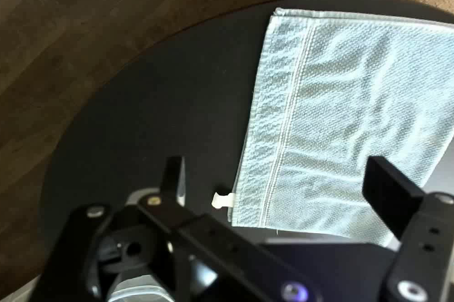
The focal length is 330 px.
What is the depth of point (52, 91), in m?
1.329
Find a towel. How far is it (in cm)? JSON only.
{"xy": [352, 121], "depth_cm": 53.4}
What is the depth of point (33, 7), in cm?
115.9
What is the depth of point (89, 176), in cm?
60.1
